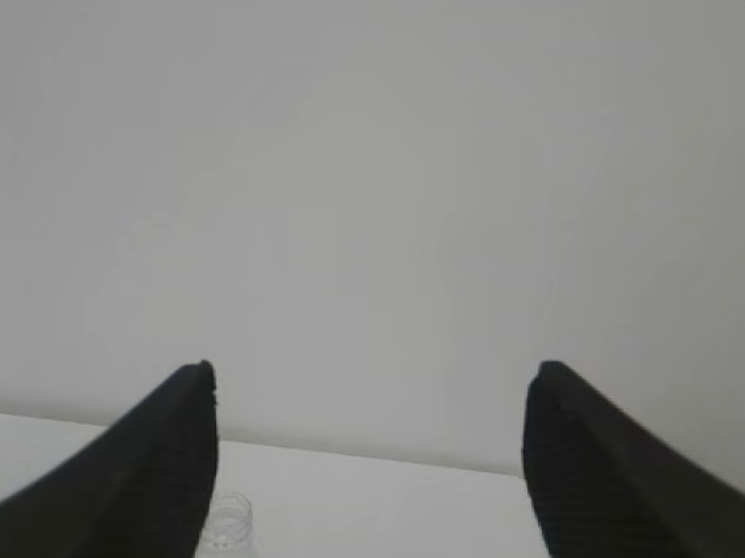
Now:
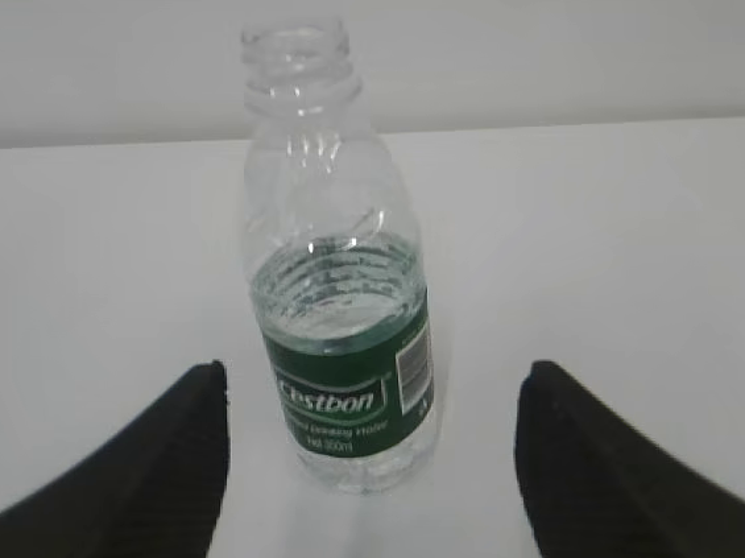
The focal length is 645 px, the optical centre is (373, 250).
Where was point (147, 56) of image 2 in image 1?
[92, 354]
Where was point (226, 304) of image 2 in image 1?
out of view
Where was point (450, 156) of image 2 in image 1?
[305, 471]
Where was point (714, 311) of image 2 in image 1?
out of view
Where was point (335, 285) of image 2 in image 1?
out of view
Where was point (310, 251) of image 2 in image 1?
out of view
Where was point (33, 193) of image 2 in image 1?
out of view
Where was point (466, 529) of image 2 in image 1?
out of view
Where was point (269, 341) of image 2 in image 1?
out of view
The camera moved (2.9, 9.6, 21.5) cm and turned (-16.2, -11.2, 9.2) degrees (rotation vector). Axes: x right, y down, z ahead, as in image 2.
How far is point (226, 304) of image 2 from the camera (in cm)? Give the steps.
Match in image 1: out of view, so can't triangulate
Depth ≈ 35.5 cm
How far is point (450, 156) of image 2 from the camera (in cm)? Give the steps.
Match in image 1: (305, 471)
Lens distortion: small
Without the rotation = (305, 471) rotated by (16.2, 11.2, -9.2) degrees = (452, 279)
Disparity in y = 279 - 156 = 123 px
Pixels from centre = 279 - 250 = 29 px
Depth = (focal length × move down - pixels from centre × move ahead) / disparity = (645 × 9.6 - 29 × 21.5) / 123 = (6192 - 623.5) / 123 = 5568.5 / 123 = 45.3 cm
